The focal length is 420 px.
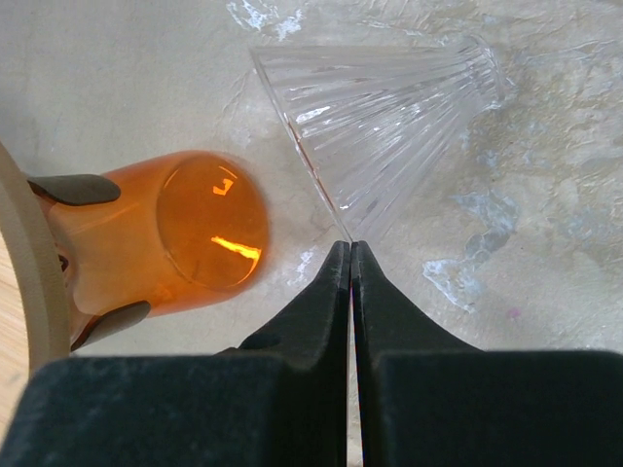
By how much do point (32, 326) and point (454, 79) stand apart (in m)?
0.180

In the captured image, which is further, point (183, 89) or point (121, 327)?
point (183, 89)

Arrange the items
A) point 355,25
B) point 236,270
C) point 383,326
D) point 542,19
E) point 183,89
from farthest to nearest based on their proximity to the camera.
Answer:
point 183,89 > point 236,270 > point 355,25 > point 542,19 > point 383,326

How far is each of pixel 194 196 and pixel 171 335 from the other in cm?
12.6

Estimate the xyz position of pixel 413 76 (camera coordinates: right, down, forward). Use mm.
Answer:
(47, -73, 193)

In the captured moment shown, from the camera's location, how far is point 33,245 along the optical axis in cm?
11.3

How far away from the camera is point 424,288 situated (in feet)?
0.684

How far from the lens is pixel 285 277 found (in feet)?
0.800

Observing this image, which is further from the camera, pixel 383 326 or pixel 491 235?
pixel 491 235

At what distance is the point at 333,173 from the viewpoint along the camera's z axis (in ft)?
0.705

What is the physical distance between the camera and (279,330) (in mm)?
82

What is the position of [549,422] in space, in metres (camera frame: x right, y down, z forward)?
(0.018, 0.014, 0.030)

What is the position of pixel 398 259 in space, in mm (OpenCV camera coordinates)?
(45, 13, 212)

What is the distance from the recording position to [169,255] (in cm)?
18.6

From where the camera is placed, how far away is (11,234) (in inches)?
4.34

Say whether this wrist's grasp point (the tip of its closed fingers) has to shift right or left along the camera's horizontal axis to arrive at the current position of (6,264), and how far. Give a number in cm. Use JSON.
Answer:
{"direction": "left", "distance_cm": 8.7}

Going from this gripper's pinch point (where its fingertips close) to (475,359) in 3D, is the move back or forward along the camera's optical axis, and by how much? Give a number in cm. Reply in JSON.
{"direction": "back", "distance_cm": 11.4}

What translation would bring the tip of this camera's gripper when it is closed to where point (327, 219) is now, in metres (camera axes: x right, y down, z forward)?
(-0.003, -0.036, 0.079)

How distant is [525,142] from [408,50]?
6.9 cm

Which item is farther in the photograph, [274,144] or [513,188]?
[274,144]

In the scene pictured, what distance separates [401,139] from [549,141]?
0.065m

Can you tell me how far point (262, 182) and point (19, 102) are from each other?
0.206 metres

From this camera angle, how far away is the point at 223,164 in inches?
9.35

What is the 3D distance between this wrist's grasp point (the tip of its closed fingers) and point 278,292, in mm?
105

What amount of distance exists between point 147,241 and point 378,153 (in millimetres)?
110

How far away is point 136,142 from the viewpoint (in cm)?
27.7

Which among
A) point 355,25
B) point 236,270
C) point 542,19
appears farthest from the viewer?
point 236,270
